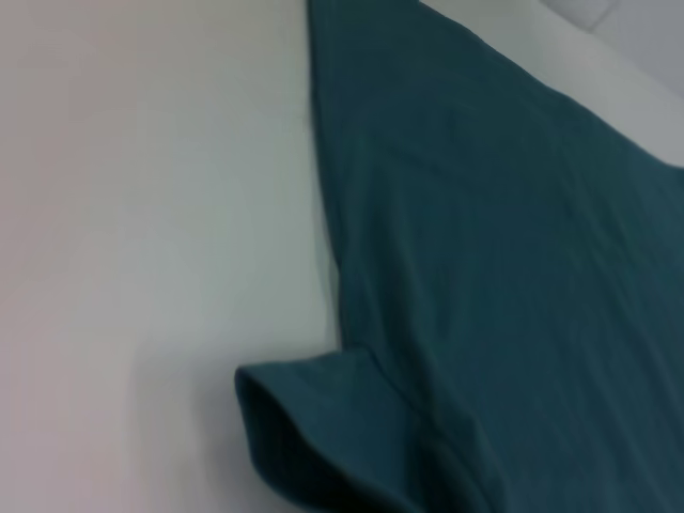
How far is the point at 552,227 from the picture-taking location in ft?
1.555

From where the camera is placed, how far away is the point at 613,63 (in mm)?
928

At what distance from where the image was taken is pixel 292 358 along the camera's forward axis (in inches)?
10.38

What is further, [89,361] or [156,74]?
[156,74]

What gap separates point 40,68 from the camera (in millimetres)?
283

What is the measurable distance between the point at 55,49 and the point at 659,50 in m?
0.946

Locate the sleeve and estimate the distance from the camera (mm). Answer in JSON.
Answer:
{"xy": [311, 438], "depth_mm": 243}

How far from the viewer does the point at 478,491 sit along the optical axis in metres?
0.248

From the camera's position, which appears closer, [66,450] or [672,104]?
[66,450]

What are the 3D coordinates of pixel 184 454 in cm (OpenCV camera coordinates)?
(-4.9, 6.3, 21.4)

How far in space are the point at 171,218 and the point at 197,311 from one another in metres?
0.046

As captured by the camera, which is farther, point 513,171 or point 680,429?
point 513,171

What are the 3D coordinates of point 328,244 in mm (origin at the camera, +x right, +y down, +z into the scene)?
(-3, -8, 322)

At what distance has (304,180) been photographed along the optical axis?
1.126 ft

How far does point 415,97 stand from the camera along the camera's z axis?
476 millimetres

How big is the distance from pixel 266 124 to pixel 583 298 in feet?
0.777

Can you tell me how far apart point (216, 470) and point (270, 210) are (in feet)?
0.443

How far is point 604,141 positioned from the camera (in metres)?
0.660
